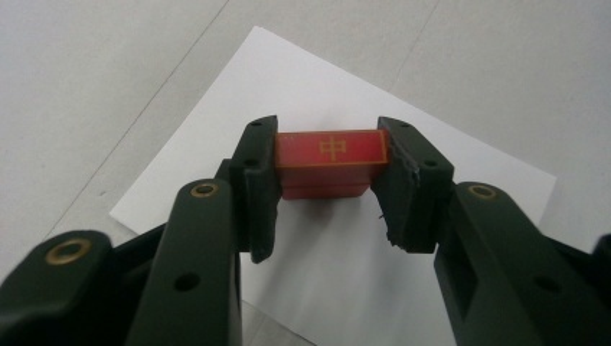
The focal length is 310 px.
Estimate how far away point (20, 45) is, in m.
0.148
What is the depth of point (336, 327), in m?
0.115
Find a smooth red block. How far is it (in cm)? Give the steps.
Position in the image: (329, 162)
Opposite edges: (275, 166), (386, 162)
Size in pixels = √((386 - 275)² + (166 - 162)²) = 111 px
Real size ≈ 2.9 cm
Distance from the camera = focal length · real size / size in pixels = 310 · 2.9 / 111 = 8.1 cm
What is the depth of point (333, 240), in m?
0.123
